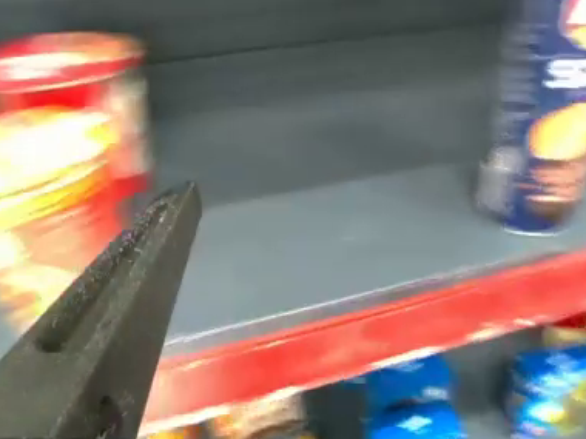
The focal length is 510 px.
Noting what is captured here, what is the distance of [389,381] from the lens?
0.559 m

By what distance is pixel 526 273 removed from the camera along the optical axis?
318 mm

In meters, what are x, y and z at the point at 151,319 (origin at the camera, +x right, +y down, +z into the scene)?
(-0.026, 0.019, 0.098)

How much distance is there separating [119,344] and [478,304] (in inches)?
11.10

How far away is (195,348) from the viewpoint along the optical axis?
0.302m

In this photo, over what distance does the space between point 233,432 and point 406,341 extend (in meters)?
0.357

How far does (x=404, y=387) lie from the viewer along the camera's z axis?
552mm

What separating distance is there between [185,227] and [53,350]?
43mm

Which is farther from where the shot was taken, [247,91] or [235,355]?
[247,91]

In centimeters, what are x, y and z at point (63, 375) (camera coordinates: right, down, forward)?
(-3.2, 2.2, 7.5)

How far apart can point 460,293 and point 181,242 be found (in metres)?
0.245

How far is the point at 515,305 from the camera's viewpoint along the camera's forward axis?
0.326 meters

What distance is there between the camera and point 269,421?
1.994 ft

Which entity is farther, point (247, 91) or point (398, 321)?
point (247, 91)

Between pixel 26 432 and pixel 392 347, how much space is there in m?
0.278

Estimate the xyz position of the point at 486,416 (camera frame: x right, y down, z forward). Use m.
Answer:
(0.248, 0.254, 0.621)

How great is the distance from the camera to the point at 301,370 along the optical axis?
0.314m

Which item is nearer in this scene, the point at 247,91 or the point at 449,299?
the point at 449,299

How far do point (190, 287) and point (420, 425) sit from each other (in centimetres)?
31.9

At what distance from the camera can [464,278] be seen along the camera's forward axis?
32.0cm

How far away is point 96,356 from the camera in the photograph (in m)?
0.078
